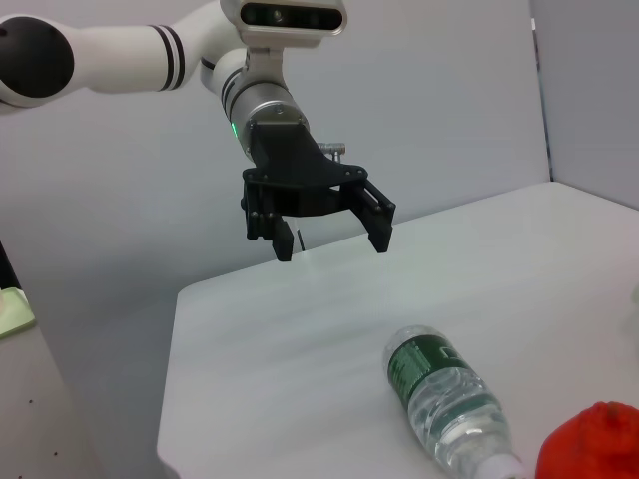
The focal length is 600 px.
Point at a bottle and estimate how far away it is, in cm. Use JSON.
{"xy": [449, 400], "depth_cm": 40.4}
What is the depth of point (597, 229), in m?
0.745
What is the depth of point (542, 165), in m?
0.943
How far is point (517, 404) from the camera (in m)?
0.469
